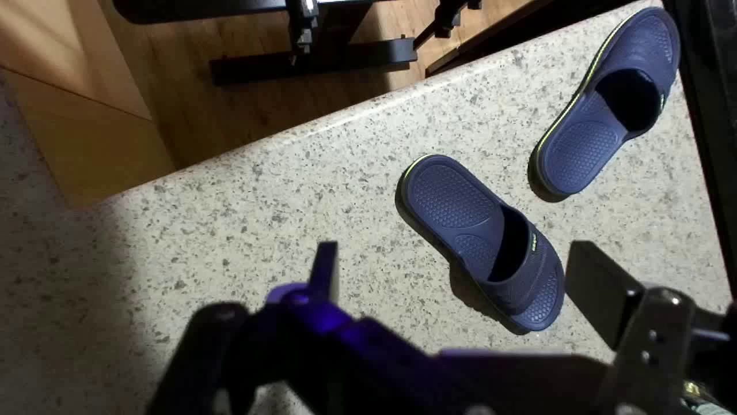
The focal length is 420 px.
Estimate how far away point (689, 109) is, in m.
0.610
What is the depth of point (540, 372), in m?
0.087
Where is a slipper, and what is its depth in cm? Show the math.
Position in the image: (502, 249)
Edges: (461, 262), (517, 210)
Apparent size = √((517 − 461)² + (262 − 210)²) = 76 px
Physical size ≈ 9.2 cm
Depth = focal length × physical size ÷ apparent size = 420 × 9.2 ÷ 76 = 50.8 cm
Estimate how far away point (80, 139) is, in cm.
55.6
